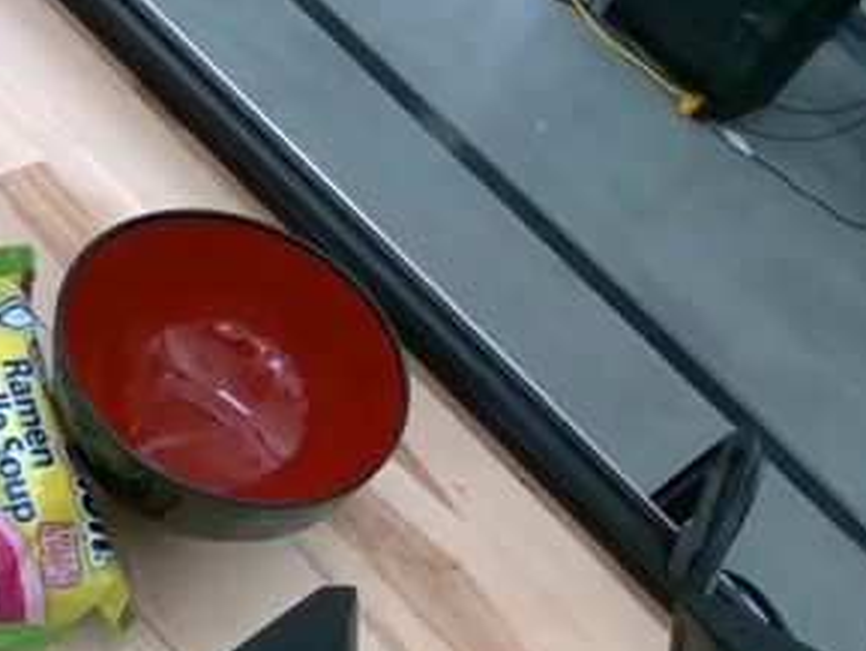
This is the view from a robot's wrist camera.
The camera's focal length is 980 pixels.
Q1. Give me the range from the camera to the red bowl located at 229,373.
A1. 13.3 inches

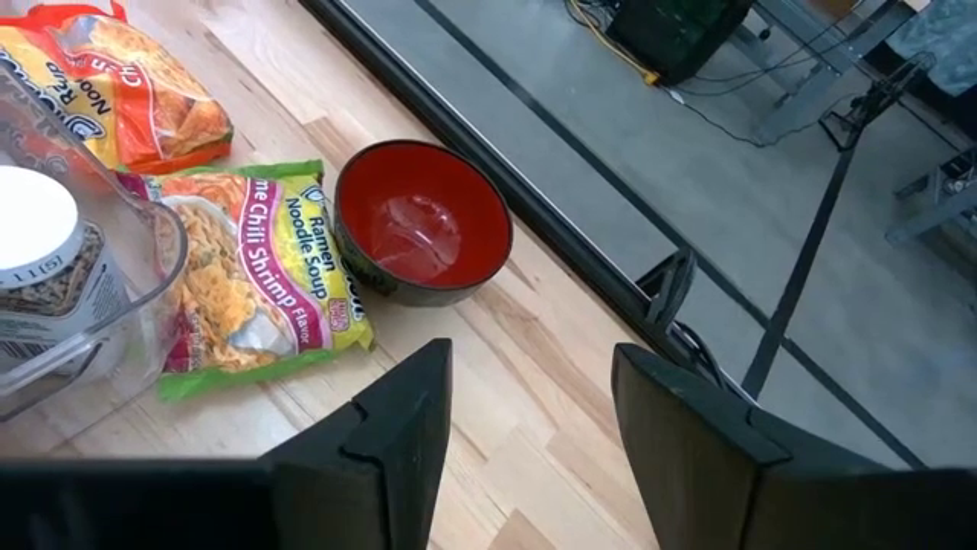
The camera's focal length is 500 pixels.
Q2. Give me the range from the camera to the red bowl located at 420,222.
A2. 13.4 inches

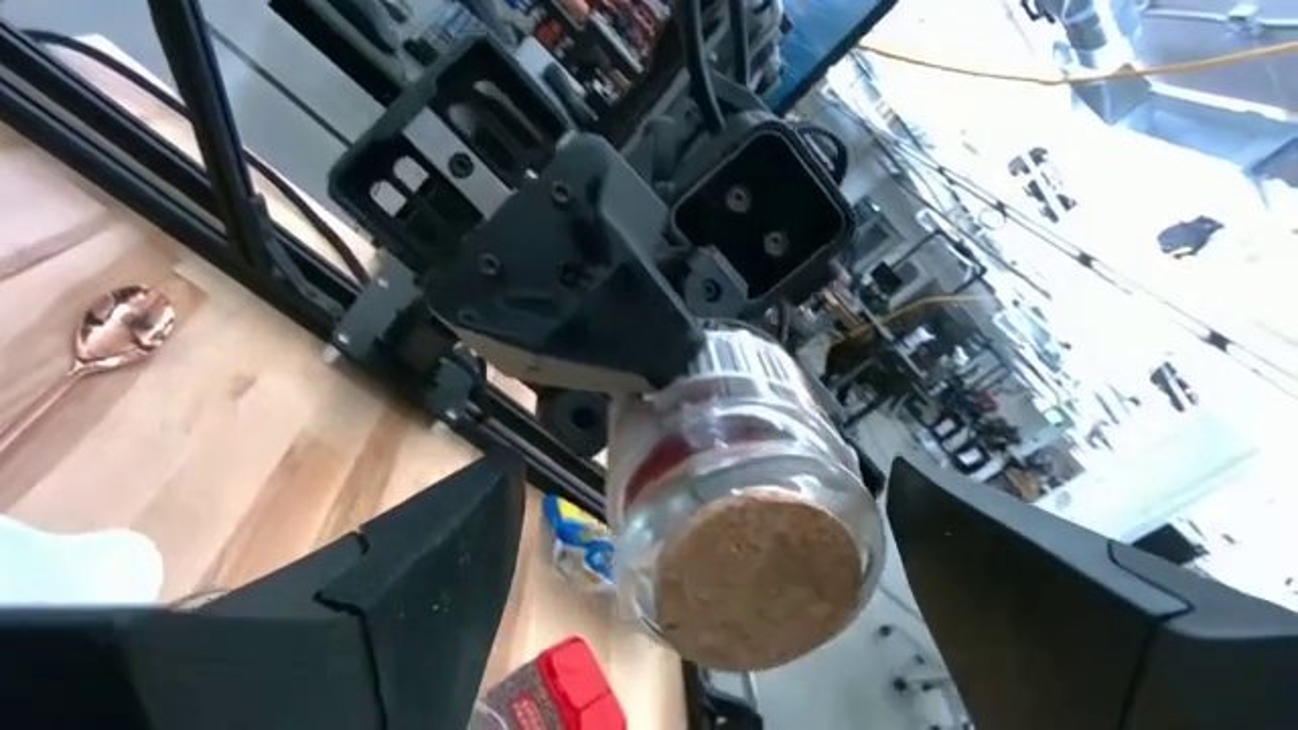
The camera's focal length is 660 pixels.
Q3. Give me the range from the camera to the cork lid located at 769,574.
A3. 3.6 inches

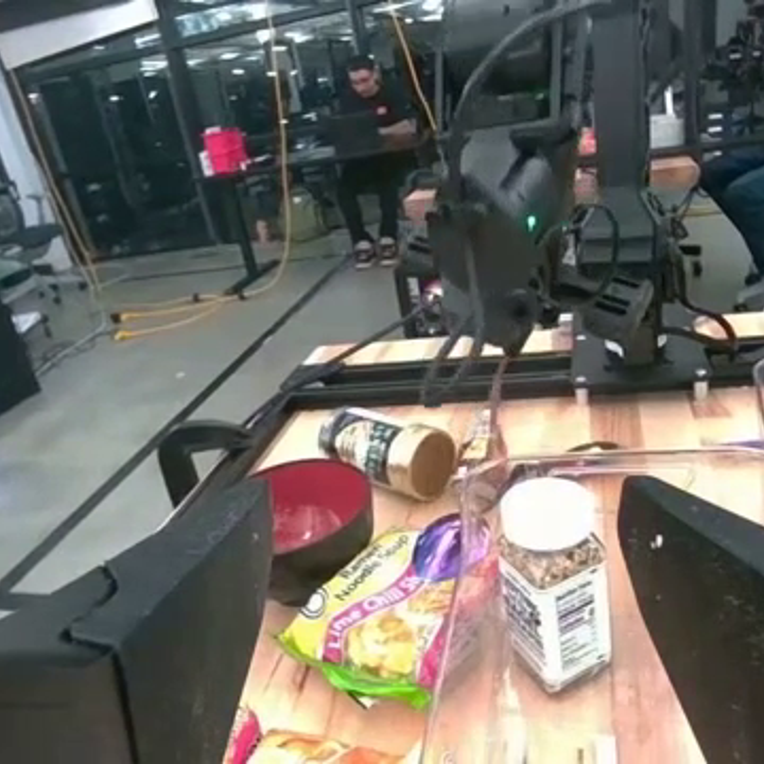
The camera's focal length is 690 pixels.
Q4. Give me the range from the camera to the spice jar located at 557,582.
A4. 13.2 inches

